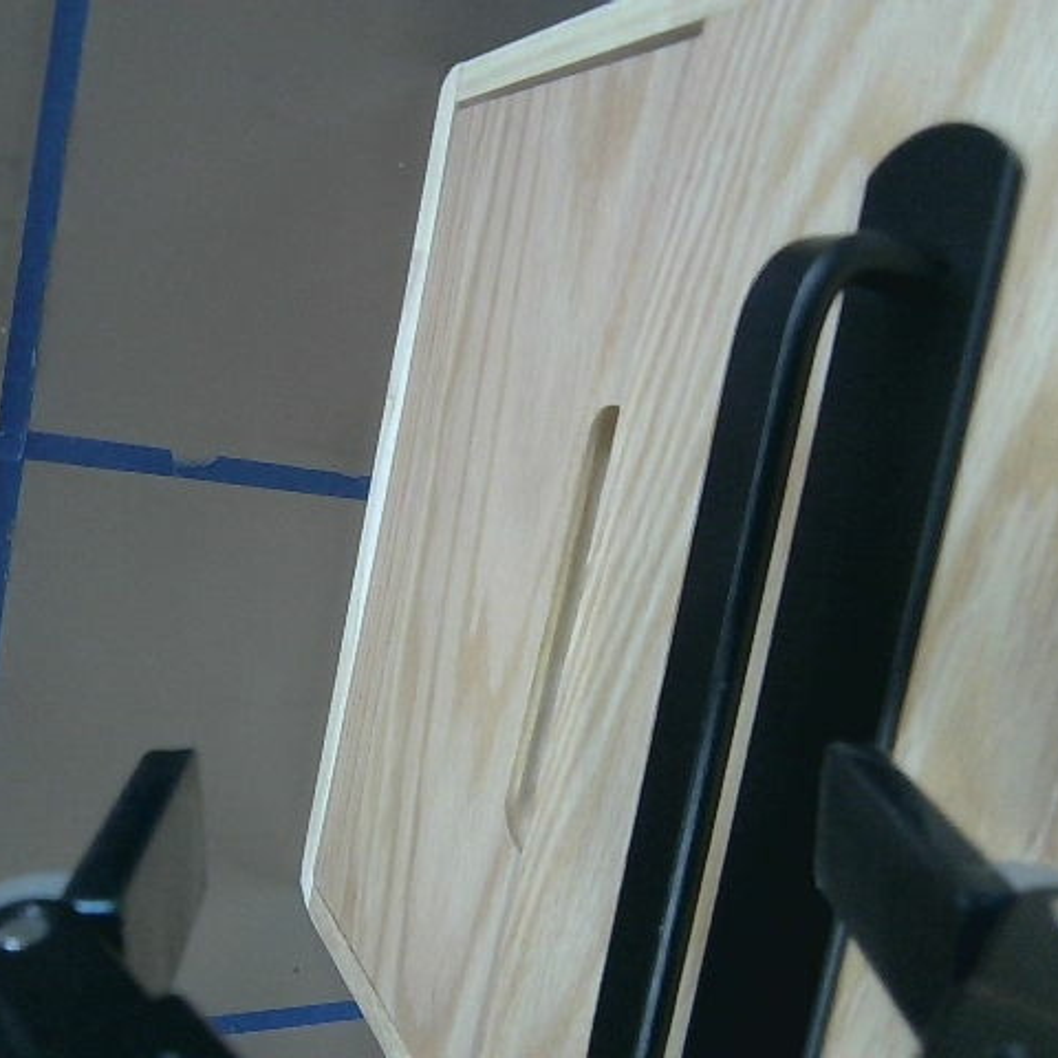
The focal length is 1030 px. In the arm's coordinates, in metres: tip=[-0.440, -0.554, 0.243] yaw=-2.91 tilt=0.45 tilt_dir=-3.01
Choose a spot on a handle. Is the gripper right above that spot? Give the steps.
Handle: pixel (715, 730)
Where the gripper would land: (187, 482)
Error right in the image ≈ 0.034 m
Error up in the image ≈ 0.002 m
Image right, in the arm's axes = (cos(yaw), sin(yaw)) = (cos(-2.91), sin(-2.91)) = (-0.973, -0.230)
Image up, in the arm's axes = (-sin(yaw), cos(yaw)) = (0.230, -0.973)
Move = error right × image right + error up × image up = 0.034 × (-0.973, -0.230) + 0.002 × (0.230, -0.973) = (-0.033, -0.010) m
Target = tip + move = (-0.440, -0.554) + (-0.033, -0.010) = (-0.473, -0.564) m
Distance to move = √((-0.033)² + (-0.010)²) = 0.034 m
Lined up (within 0.02 m)? 0.034 ≥ 0.02, so no
